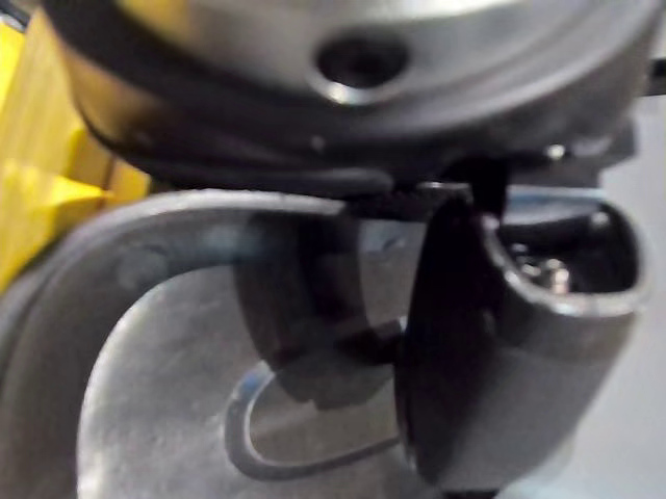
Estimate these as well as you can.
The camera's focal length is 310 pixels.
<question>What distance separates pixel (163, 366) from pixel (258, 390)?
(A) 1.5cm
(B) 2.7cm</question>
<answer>B</answer>
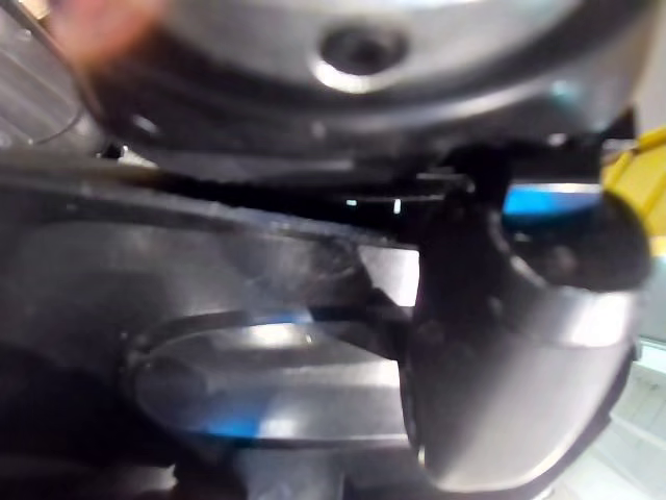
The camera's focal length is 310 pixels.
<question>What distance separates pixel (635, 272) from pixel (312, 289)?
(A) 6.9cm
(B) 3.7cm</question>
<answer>A</answer>
